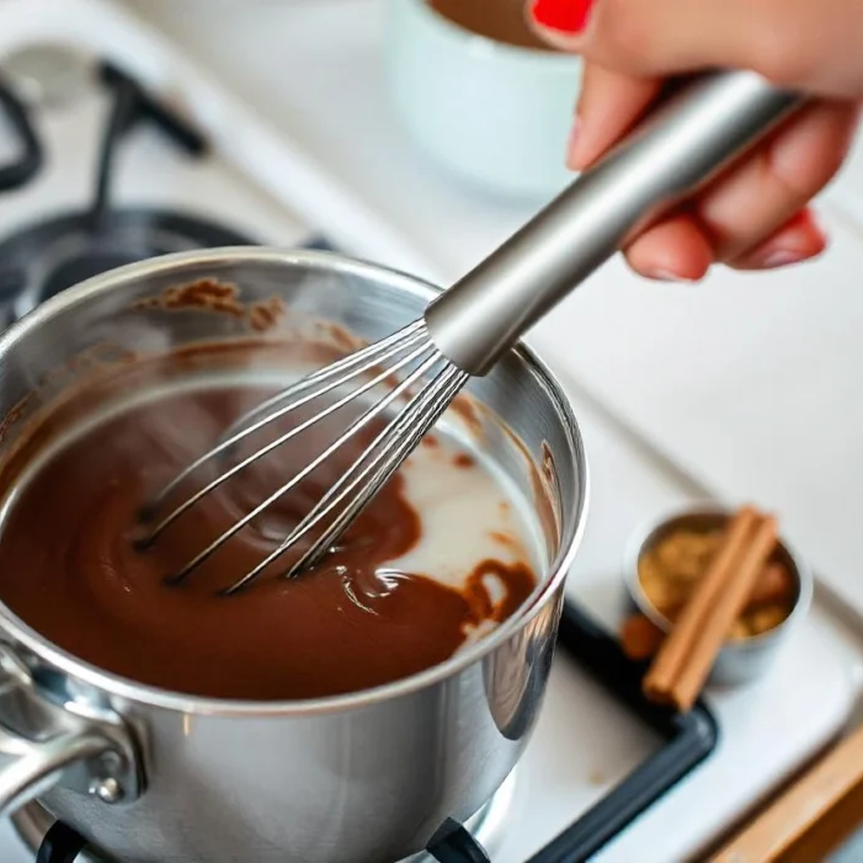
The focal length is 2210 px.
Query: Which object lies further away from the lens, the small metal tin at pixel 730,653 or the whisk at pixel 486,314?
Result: The small metal tin is farther.
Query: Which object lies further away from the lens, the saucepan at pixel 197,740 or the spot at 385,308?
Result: The spot at 385,308 is farther.
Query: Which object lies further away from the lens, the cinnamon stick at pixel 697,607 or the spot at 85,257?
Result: The spot at 85,257 is farther.
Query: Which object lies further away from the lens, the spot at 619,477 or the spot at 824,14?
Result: The spot at 619,477 is farther.
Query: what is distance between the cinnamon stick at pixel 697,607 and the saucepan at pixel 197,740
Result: I get 19.1 centimetres.
